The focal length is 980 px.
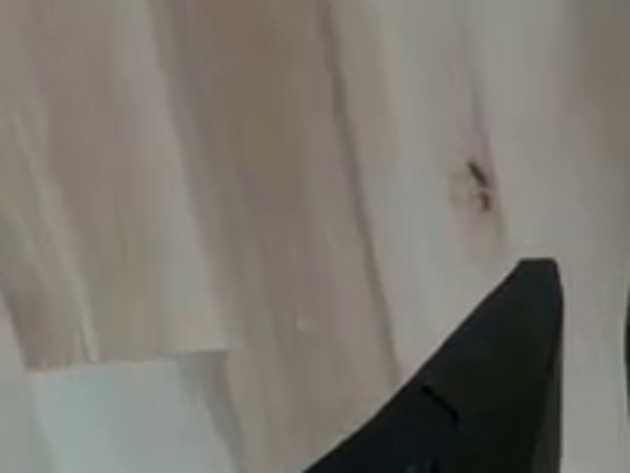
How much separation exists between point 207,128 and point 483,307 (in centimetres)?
12.6

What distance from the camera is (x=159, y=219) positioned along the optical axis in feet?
0.707

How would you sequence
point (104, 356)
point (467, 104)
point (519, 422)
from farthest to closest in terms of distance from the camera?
point (104, 356) → point (467, 104) → point (519, 422)

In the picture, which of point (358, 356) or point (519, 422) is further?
point (358, 356)

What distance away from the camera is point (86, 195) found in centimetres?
21.7

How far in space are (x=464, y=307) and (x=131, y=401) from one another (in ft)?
0.251

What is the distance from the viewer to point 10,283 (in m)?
0.227

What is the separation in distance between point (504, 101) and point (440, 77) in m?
0.014

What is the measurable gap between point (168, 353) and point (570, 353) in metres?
0.087

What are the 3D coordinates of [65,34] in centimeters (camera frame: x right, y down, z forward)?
(-4.9, -4.1, 20.7)

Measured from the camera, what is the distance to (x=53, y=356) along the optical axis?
9.07 inches

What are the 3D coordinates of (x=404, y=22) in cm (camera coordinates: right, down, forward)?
(1.8, -4.2, 19.2)

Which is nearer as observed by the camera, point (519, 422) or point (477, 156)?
point (519, 422)

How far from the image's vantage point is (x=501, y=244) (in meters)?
0.203

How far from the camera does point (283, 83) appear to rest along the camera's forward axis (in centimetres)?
20.1

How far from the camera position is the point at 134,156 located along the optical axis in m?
0.212

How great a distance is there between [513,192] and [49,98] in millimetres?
96

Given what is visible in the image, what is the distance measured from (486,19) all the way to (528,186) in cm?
3.5

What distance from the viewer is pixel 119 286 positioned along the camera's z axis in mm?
222

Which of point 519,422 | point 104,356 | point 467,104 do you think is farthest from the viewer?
point 104,356

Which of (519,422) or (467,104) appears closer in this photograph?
(519,422)

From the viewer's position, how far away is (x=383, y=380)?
0.218m

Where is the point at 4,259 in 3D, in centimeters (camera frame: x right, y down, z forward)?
(-6.4, 0.4, 22.5)
